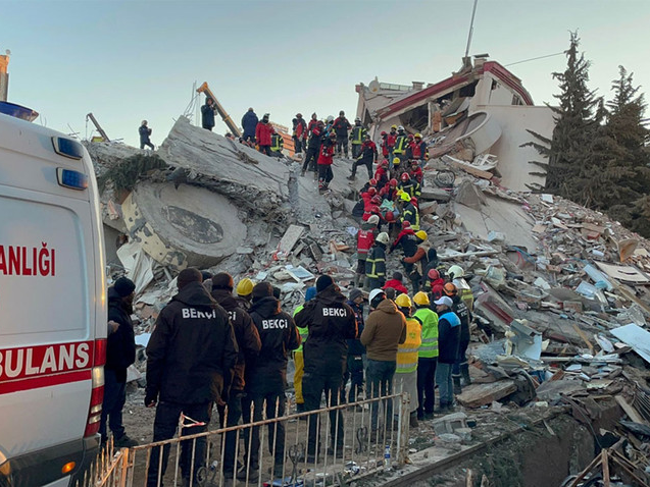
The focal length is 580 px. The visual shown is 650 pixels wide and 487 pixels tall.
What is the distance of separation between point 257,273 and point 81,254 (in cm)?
942

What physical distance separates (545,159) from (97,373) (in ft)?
96.0

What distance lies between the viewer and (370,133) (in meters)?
28.9

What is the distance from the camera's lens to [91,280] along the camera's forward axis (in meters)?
3.41

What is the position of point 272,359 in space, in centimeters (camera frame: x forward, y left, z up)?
(541, 48, -107)

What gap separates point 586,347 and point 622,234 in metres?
11.5

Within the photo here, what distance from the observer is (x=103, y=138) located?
16.6m

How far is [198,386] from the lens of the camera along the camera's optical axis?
14.7ft

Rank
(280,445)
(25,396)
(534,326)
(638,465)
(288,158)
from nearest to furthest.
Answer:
(25,396) → (280,445) → (638,465) → (534,326) → (288,158)

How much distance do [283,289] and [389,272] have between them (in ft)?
9.05

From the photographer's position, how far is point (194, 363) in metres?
4.48

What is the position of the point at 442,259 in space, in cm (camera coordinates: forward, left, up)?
(1384, -278, -37)

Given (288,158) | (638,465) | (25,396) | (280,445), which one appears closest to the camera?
(25,396)

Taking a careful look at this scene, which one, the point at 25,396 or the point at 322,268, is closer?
the point at 25,396

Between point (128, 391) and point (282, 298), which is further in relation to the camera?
point (282, 298)

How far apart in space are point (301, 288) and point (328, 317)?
228 inches

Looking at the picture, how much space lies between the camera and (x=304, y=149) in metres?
21.3

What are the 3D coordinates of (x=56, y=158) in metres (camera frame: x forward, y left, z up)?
(3.32, 1.53, 0.49)

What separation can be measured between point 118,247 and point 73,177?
444 inches

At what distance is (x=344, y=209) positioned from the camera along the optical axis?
16.0 metres

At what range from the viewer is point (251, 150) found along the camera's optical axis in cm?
1674

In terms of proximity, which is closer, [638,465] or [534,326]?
[638,465]

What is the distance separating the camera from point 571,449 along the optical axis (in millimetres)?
7556
